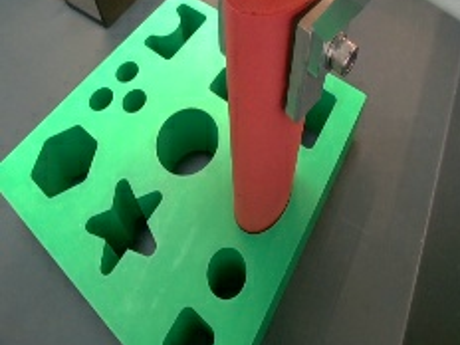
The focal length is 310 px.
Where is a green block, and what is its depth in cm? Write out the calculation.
Pixel: (119, 173)
Opposite edges: (46, 117), (296, 258)
Size in pixels = √((296 - 46)² + (258 - 117)²) = 287 px
Physical size ≈ 23.5 cm
Depth = focal length · physical size / size in pixels = 310 · 23.5 / 287 = 25.4 cm
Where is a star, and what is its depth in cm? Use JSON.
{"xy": [123, 217], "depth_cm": 25.3}
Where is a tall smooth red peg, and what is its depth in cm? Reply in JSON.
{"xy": [264, 94], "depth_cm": 13.8}
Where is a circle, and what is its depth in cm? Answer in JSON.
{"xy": [189, 137], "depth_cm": 30.1}
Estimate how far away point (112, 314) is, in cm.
20.0
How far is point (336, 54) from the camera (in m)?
0.109
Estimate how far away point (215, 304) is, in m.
0.202
